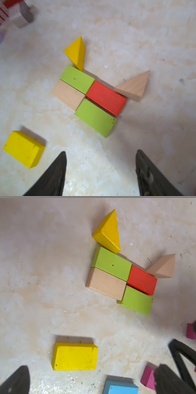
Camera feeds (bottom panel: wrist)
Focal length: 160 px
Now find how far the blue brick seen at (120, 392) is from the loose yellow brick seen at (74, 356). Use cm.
10 cm
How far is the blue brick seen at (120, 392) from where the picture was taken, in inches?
10 in
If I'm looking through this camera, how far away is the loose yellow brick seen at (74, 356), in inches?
9 in
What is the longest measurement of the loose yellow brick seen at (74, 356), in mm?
62 mm
